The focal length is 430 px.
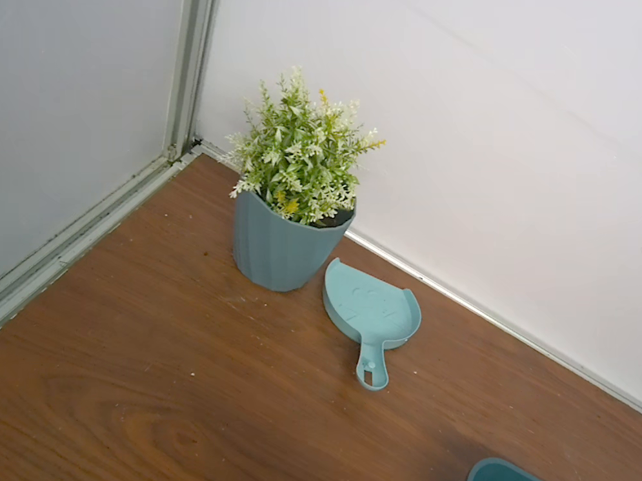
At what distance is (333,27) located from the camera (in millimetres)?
550

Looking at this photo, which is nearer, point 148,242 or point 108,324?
point 108,324

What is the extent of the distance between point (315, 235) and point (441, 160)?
228 mm

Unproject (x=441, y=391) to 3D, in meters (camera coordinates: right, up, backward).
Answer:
(0.155, -0.183, -0.537)

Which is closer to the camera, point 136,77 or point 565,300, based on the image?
point 136,77

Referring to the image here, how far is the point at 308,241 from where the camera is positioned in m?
0.481

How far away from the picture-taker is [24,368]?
38.2cm

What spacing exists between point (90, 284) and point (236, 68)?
12.89 inches

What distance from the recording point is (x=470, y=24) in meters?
0.500

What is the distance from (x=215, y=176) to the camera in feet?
2.074

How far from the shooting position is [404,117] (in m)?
0.577

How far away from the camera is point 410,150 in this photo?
1.967ft

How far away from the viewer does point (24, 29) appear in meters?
0.370

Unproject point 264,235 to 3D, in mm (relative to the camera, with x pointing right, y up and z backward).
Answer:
(-60, 2, -479)

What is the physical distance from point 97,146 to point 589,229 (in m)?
0.626

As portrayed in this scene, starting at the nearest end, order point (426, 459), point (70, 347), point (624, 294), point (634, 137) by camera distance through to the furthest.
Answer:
point (70, 347) → point (426, 459) → point (634, 137) → point (624, 294)

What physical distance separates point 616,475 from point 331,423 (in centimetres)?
43.5

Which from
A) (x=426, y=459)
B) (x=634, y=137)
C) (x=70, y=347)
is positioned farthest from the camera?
(x=634, y=137)

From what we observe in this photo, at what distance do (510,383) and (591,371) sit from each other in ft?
0.669

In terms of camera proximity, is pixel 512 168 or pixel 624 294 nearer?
pixel 512 168

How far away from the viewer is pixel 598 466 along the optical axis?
559mm

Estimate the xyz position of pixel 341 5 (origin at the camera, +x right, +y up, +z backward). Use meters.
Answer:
(0.026, 0.258, -0.535)

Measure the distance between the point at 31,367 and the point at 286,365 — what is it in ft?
0.760
